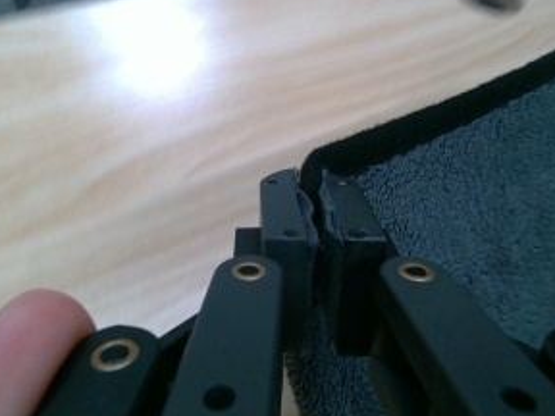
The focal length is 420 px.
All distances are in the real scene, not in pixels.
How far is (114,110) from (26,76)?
5.7cm

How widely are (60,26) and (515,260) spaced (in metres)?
0.277

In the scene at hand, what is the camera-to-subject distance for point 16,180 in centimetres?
19.0

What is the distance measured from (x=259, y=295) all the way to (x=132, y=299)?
11.6 centimetres

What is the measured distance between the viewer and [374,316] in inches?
3.29

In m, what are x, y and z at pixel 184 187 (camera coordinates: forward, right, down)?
(0.198, -0.045, -0.010)

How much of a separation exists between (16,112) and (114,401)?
0.209 m

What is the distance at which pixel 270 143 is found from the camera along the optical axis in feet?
0.715

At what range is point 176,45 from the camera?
25.0cm

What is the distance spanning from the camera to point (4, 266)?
168mm

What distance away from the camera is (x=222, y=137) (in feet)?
0.710

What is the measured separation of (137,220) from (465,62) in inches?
8.88

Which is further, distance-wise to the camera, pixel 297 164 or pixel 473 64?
pixel 473 64

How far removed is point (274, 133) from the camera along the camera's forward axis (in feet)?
0.728

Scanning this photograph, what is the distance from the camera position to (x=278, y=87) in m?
0.241

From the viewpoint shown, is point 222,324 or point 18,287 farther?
point 18,287

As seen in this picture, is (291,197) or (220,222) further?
(220,222)

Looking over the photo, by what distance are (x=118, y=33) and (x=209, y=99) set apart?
7.8 cm

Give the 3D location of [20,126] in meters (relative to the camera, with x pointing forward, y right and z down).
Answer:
(0.206, -0.130, -0.041)

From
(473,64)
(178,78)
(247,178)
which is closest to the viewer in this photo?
(247,178)

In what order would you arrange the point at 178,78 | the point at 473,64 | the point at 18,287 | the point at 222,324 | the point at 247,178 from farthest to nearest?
1. the point at 473,64
2. the point at 178,78
3. the point at 247,178
4. the point at 18,287
5. the point at 222,324

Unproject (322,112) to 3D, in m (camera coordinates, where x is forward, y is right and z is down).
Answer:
(0.234, 0.025, -0.053)

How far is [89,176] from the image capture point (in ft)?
0.641
